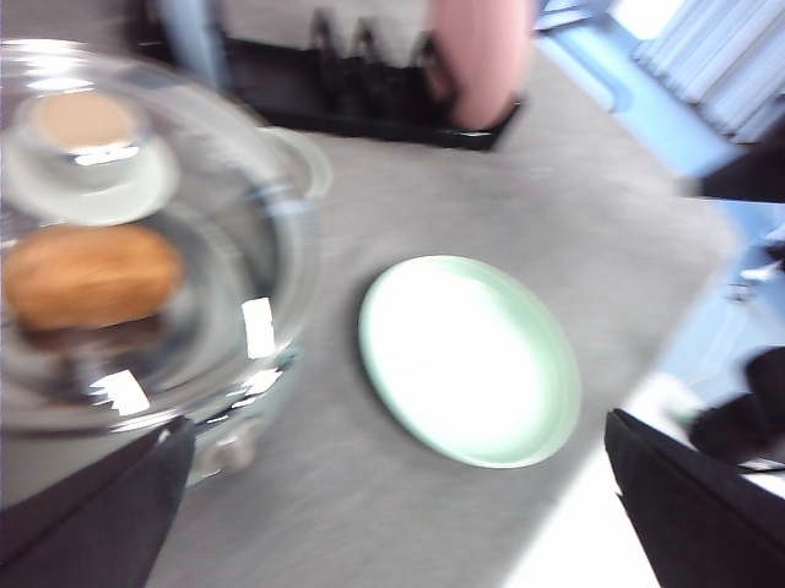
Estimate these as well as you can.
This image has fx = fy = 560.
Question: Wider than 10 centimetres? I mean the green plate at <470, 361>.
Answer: yes

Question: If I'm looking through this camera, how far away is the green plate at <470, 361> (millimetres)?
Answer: about 505 millimetres

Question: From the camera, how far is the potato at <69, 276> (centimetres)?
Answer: about 30.2 centimetres

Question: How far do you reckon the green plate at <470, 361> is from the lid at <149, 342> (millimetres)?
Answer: about 266 millimetres

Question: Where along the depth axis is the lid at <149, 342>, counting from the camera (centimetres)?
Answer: about 36.9 centimetres

